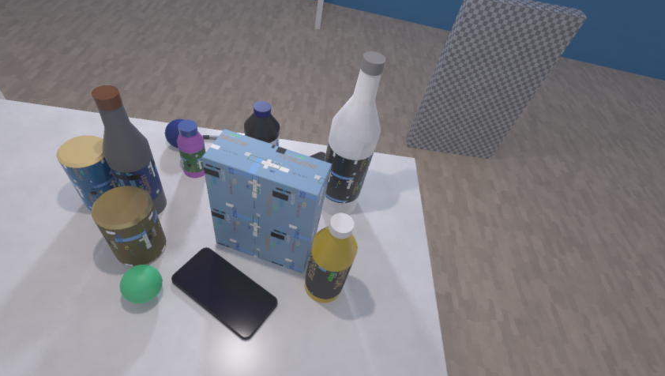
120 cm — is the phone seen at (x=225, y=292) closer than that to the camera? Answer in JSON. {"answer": true}
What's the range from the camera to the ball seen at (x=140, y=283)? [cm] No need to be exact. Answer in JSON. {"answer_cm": 49}
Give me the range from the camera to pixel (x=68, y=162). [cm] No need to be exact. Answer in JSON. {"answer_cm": 51}
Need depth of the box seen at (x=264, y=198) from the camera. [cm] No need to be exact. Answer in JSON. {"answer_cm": 47}
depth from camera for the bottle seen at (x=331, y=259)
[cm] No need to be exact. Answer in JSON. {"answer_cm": 47}
